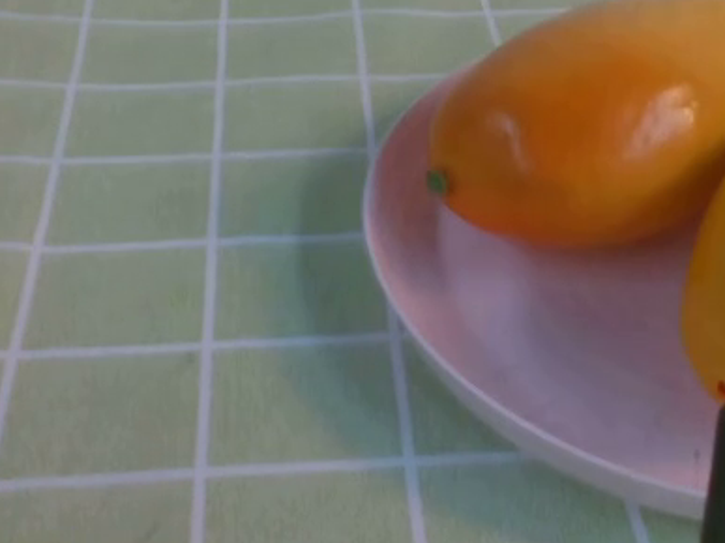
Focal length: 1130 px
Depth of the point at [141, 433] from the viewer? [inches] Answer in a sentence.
Seen from the camera, the point at [141, 433] lies at a depth of 10.8 in.

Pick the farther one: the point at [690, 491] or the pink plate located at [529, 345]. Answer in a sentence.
Between the pink plate located at [529, 345] and the point at [690, 491], the one that lies farther from the camera is the pink plate located at [529, 345].

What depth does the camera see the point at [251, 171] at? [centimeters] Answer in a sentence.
Measured from the camera, the point at [251, 171] is 34.9 cm away.

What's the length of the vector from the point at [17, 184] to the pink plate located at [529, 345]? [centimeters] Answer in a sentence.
The actual distance between the point at [17, 184] and the pink plate located at [529, 345] is close to 16.2 cm.

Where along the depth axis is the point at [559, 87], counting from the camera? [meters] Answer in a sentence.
The point at [559, 87] lies at roughly 0.280 m from the camera.

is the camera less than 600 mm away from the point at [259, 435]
Yes.

